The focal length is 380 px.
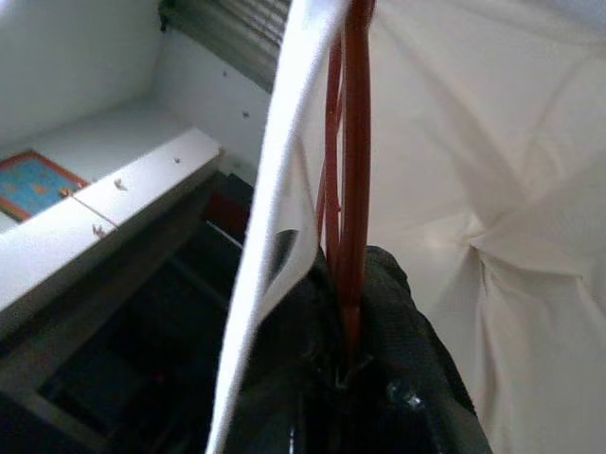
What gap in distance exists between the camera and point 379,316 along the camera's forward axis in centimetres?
6.2

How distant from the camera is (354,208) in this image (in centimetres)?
6.2

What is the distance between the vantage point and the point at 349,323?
0.063 metres

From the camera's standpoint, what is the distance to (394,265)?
7.6 centimetres
